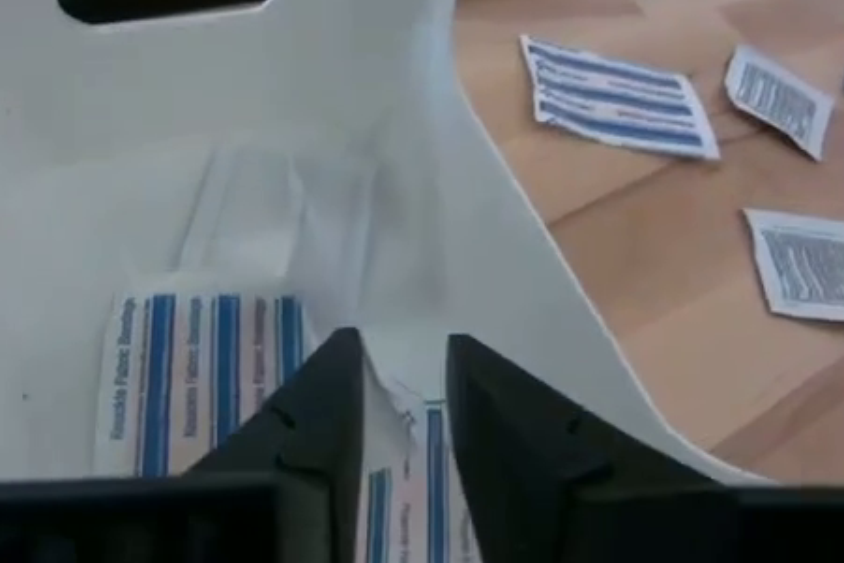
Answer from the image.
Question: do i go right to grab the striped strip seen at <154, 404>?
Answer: no

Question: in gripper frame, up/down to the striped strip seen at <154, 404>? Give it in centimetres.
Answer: 3.7 centimetres down

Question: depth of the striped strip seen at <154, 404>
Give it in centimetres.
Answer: about 15.9 centimetres

